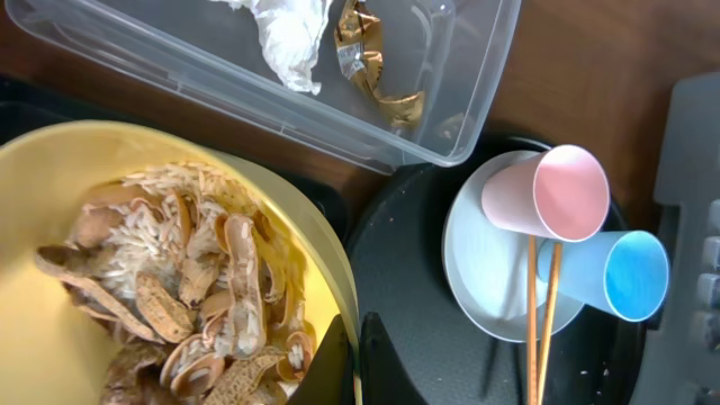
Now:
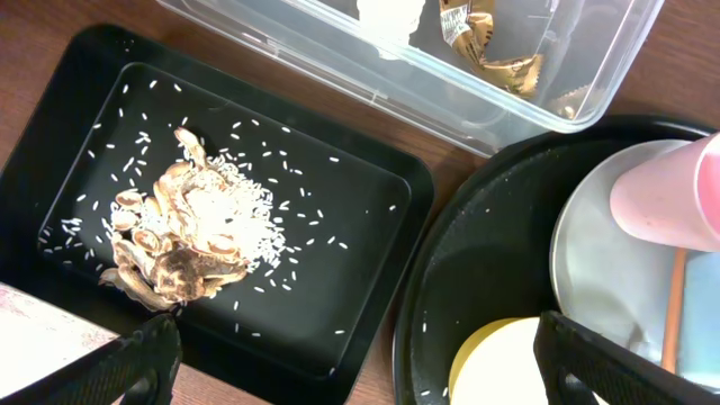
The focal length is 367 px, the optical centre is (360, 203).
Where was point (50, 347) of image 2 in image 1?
out of view
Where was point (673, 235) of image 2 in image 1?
[524, 227]
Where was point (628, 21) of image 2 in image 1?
[483, 74]
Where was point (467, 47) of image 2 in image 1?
[363, 83]
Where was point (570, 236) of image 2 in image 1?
[456, 232]
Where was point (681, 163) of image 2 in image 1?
[525, 176]
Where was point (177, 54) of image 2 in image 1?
[69, 100]
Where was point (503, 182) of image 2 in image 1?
[401, 194]
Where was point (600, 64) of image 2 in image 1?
[467, 106]
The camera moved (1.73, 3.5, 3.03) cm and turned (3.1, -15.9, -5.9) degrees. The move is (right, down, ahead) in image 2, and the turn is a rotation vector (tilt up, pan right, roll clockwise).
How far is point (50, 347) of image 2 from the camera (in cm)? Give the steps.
In image 1: out of view, so can't triangulate
Depth ≈ 27.4 cm
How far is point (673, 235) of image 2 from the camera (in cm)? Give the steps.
In image 1: (524, 227)
Lens distortion: small
With the camera's turn undone = (524, 227) rotated by (-3.1, 15.9, 5.9) degrees = (664, 280)
Shift in y = 280 - 235 = 45 px
Pixels from centre = 280 - 203 = 77 px
Depth = (focal length · move down - pixels from centre · move ahead) / shift = (367 · 3.5 - 77 · 3.03) / 45 = (1284.5 - 233.31) / 45 = 1051.19 / 45 = 23.4 cm
